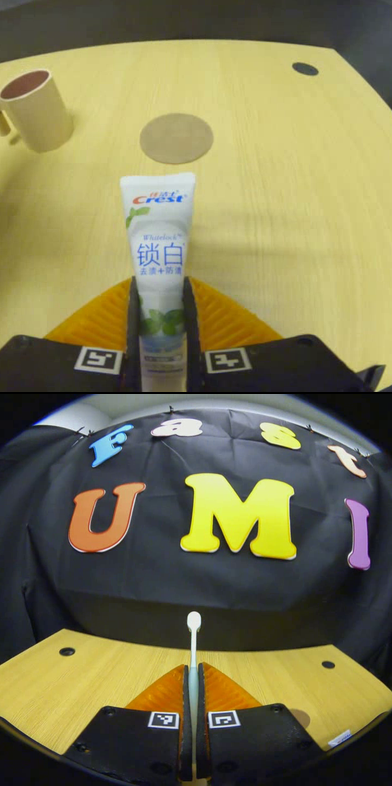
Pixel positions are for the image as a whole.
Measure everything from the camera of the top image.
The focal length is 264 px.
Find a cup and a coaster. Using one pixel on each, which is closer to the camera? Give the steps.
Cup: at (38, 107), depth ≈ 26.4 cm
Coaster: at (176, 138), depth ≈ 30.7 cm
Depths: 26.4 < 30.7
Answer: cup
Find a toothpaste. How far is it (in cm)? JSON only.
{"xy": [157, 247], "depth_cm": 13.1}
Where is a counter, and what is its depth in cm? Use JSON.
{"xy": [314, 189], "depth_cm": 24.6}
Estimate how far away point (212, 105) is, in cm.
34.8
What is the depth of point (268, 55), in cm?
45.0
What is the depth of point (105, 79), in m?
0.416
